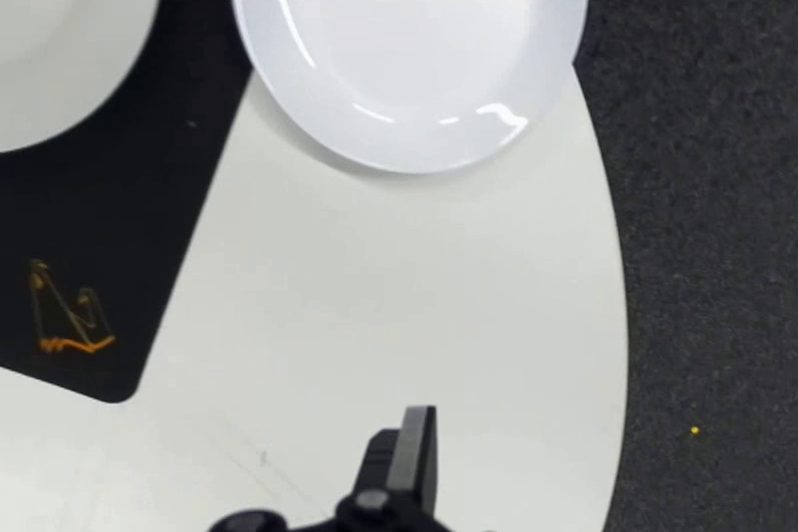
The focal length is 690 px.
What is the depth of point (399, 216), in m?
0.437
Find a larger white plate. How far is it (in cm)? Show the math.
Location: (414, 72)
Edge pixels: (264, 79), (567, 79)
Size in the image = 567 - 264 = 303 px
Real size ~ 17.0 cm
Distance from the camera = focal length * real size / size in the image = 690 * 17.0 / 303 = 38.7 cm
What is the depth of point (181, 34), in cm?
37.9
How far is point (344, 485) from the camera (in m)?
0.516
